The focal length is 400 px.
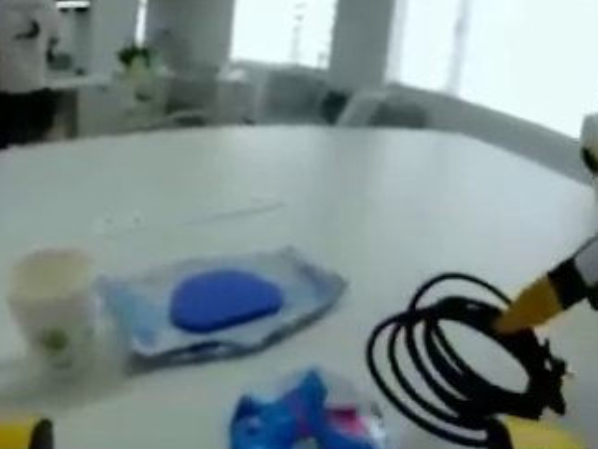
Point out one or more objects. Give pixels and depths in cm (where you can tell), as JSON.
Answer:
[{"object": "white table", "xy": [215, 183], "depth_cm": 67.8}, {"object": "clear pouch", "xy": [217, 304]}, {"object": "cup", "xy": [56, 308], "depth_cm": 21.2}]

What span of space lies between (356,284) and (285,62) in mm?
3665

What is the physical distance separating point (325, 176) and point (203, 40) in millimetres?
4746

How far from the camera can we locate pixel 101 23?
4.534 meters

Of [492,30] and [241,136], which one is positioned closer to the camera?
[241,136]

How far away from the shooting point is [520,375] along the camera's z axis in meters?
0.311

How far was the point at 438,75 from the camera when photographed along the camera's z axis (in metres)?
2.516

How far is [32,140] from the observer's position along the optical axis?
2.054m

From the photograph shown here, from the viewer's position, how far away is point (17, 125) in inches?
76.70

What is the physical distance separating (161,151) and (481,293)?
70.8 cm

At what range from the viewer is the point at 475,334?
0.367 m

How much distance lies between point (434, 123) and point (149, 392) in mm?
2724

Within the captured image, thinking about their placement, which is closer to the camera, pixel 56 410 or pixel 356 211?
pixel 56 410

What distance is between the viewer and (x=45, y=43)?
6.335ft

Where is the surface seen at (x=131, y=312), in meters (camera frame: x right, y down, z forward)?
(-0.138, 0.071, 0.300)

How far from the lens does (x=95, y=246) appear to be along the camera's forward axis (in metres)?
0.423

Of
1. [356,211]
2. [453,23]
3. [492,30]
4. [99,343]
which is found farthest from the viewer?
[453,23]

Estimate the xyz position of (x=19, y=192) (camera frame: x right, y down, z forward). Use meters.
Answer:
(-0.468, -0.064, 0.545)
